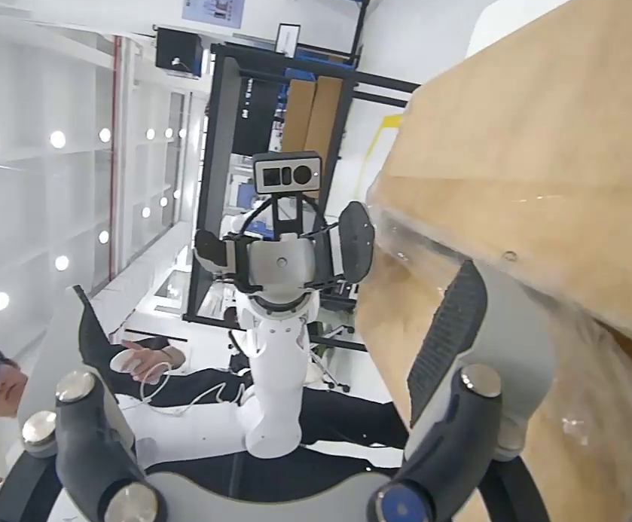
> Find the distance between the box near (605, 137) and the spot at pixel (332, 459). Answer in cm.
Just about 94.9 cm.
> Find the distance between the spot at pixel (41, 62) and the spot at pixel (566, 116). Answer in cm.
Just about 532.0 cm.
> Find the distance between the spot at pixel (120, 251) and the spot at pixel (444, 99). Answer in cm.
Just about 575.2 cm.
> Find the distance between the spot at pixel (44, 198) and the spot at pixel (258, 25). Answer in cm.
Just about 322.5 cm.
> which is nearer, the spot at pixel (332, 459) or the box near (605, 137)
the box near (605, 137)
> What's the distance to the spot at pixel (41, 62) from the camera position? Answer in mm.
The depth is 3743 mm.
